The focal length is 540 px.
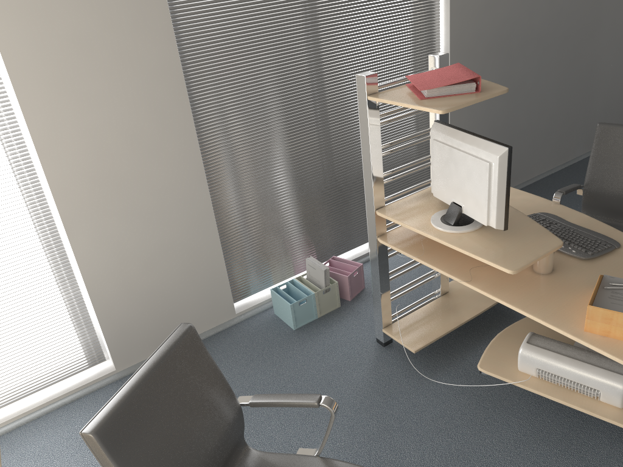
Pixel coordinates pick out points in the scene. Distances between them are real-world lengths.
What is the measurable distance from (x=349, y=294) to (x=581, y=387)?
160cm

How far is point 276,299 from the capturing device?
3.47m

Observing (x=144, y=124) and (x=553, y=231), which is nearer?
(x=553, y=231)

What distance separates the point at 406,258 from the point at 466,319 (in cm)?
100

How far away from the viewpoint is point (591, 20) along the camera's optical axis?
4703mm

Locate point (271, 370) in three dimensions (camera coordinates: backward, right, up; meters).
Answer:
(-3.09, -0.23, -0.79)

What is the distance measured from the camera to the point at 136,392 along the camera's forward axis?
5.03ft

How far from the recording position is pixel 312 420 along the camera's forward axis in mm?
2722

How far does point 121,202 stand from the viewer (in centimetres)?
288

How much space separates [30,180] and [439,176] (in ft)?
6.67

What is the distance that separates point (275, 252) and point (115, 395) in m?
2.19

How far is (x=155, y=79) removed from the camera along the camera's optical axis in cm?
277

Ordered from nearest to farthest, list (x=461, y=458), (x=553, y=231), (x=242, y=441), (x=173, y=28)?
(x=242, y=441) < (x=461, y=458) < (x=553, y=231) < (x=173, y=28)

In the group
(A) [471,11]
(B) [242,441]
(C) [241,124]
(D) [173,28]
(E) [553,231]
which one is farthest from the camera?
(A) [471,11]

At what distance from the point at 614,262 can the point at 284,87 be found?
6.65 feet

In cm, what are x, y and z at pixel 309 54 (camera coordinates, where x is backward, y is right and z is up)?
(-331, -1, 110)

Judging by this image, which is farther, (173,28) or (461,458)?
(173,28)

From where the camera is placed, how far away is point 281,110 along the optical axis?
10.9 ft

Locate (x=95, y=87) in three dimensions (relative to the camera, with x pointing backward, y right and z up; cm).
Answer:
(-262, -105, 71)

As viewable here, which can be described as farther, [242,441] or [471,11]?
[471,11]

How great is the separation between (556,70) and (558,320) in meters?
3.33

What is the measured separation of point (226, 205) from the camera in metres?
3.32

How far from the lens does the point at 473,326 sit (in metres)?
3.23
